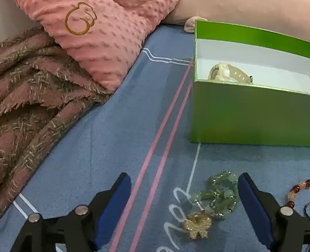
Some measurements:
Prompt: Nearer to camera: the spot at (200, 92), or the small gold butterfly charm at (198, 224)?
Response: The small gold butterfly charm at (198, 224).

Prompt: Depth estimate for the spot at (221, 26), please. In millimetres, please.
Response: Around 252 mm.

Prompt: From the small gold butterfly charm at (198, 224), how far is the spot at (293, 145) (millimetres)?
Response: Around 139 mm.

